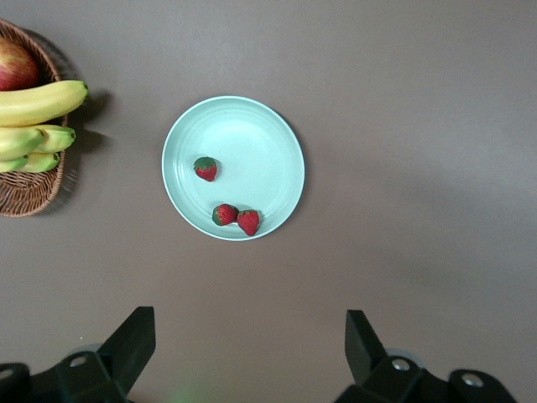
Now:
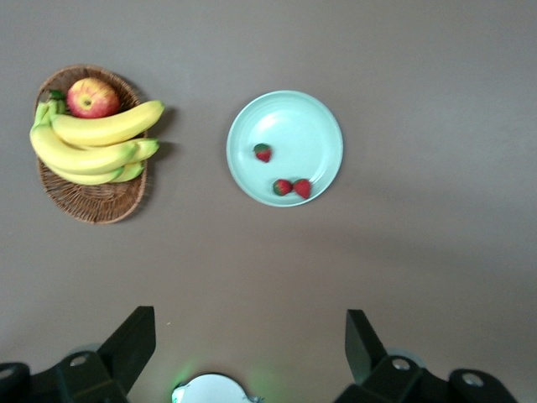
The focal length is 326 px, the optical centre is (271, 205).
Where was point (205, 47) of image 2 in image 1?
[153, 21]
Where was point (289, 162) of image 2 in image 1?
[239, 185]
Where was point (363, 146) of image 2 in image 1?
[333, 183]
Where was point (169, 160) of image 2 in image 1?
[97, 155]
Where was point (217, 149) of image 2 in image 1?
[155, 152]
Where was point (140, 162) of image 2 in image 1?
[53, 154]
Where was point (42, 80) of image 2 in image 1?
out of view
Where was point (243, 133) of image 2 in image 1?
[187, 140]
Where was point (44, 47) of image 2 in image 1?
out of view
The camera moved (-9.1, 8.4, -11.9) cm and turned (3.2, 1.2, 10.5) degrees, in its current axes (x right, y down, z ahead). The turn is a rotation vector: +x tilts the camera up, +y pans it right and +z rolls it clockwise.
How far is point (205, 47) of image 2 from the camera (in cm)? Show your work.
Same point in image 1: (153, 21)
Lens distortion: small
Corrected for the turn = (153, 21) rotated by (-3.2, -1.2, -10.5) degrees = (119, 67)
Shift in x = 119 - 205 = -86 px
Pixels from centre = 119 - 271 = -152 px
Depth = (focal length × move right - pixels from centre × move ahead) / shift = (326 × (-9.1) - (-152) × (-11.9)) / (-86) = (-2966.6 - 1808.8) / (-86) = -4775.4 / (-86) = 55.5 cm
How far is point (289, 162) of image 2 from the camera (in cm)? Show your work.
Same point in image 1: (239, 185)
Lens distortion: small
Corrected for the turn = (239, 185) rotated by (-3.2, -1.2, -10.5) degrees = (231, 210)
Shift in x = 231 - 289 = -58 px
Pixels from centre = 231 - 271 = -40 px
Depth = (focal length × move right - pixels from centre × move ahead) / shift = (326 × (-9.1) - (-40) × (-11.9)) / (-58) = (-2966.6 - 476) / (-58) = -3442.6 / (-58) = 59.4 cm
